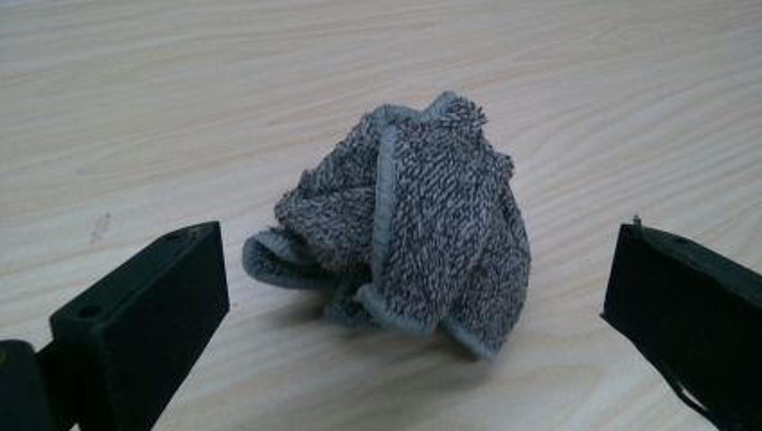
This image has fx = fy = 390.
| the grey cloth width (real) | 9.0 cm. |
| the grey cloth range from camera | 11.4 cm. |
